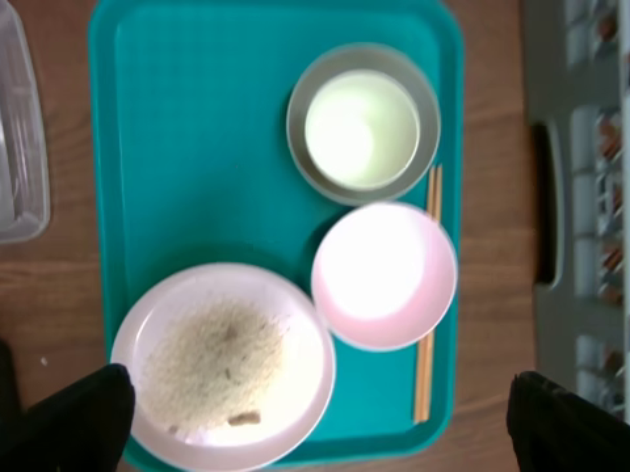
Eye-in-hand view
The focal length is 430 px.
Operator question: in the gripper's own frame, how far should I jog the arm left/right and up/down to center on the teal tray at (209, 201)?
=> 9.6 centimeters left; 5.9 centimeters down.
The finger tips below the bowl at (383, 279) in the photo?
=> Yes.
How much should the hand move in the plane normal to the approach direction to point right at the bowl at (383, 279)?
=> 5.5 centimeters right; 13.2 centimeters down.
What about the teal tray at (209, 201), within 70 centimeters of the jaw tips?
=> Yes.
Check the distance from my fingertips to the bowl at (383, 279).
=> Approximately 29.7 centimeters.
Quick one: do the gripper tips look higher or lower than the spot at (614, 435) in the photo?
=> Higher.
